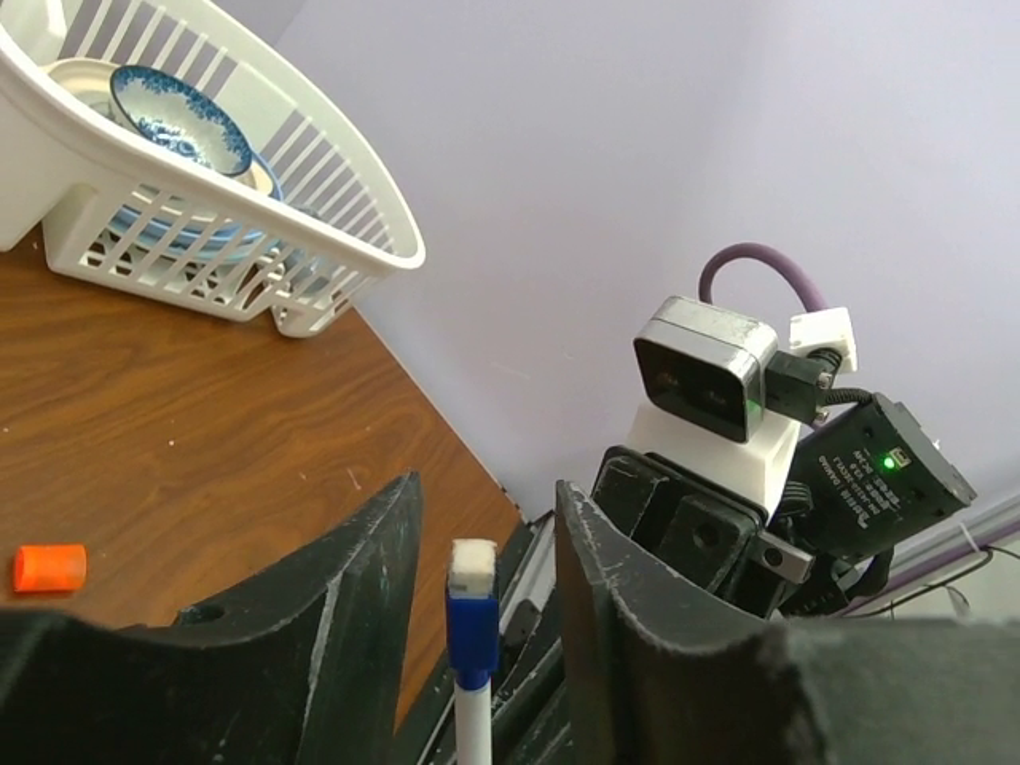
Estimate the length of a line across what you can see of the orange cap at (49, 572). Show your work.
Physical size ≈ 2.5 cm
Edge pixels: (49, 545), (49, 590)
Size in pixels = 590 - 545 = 45 px
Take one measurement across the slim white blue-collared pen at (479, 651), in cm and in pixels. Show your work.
Physical size ≈ 1.1 cm
Edge pixels: (448, 651), (498, 651)
Size in pixels = 498 - 448 = 50 px
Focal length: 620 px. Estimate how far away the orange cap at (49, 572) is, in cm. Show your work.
Distance = focal length * physical size / size in pixels = 620 * 2.5 / 45 = 34.4 cm
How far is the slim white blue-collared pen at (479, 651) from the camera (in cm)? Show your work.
Distance = focal length * physical size / size in pixels = 620 * 1.1 / 50 = 13.6 cm
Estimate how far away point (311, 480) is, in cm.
57.1
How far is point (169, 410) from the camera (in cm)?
49.5
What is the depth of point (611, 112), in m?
0.731
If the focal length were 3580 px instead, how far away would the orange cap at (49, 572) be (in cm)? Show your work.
Distance = focal length * physical size / size in pixels = 3580 * 2.5 / 45 = 198.9 cm
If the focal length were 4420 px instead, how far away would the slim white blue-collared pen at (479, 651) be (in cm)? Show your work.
Distance = focal length * physical size / size in pixels = 4420 * 1.1 / 50 = 97.2 cm
